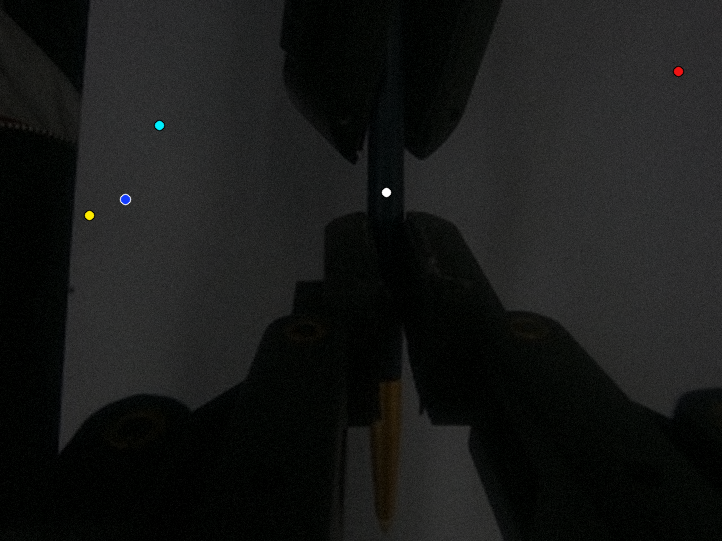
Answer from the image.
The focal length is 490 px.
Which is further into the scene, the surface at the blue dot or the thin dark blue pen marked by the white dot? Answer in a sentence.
Of the surface at the blue dot and the thin dark blue pen marked by the white dot, the one sitting further away is the surface at the blue dot.
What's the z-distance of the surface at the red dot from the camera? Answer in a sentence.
From where the picture was taken, the surface at the red dot is about 16.6 cm away.
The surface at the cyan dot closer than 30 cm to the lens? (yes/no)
Yes.
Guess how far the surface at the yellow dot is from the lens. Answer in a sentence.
The estimated depth of the surface at the yellow dot from the camera is 18.0 cm.
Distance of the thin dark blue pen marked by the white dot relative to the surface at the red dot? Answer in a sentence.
Taking depth into account, the surface at the red dot and the thin dark blue pen marked by the white dot are 13.4 cm apart.
